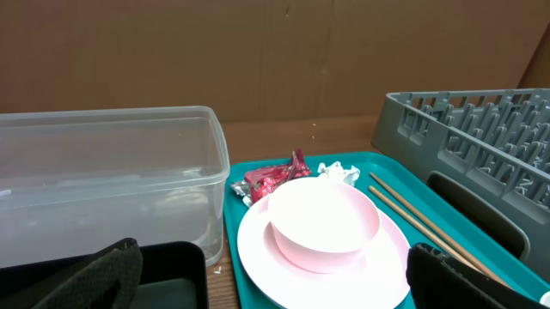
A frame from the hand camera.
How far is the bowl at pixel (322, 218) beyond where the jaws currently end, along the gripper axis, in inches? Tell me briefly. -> 7.9 inches along the approach axis.
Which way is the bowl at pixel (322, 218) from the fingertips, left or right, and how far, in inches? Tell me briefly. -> Maybe 2.2 inches to the right.
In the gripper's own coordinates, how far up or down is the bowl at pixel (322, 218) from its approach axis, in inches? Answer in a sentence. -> The gripper should go 5.7 inches down.
